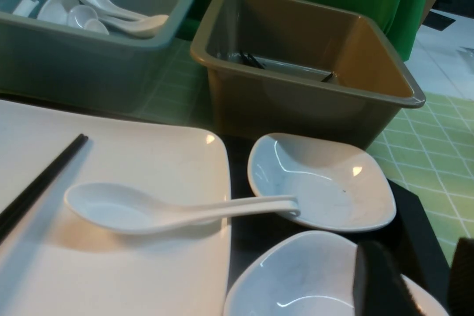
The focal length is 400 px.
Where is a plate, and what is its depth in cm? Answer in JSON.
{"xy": [321, 170], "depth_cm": 39.1}
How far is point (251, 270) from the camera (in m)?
0.243
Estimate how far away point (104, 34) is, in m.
0.356
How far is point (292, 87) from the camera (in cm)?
37.1
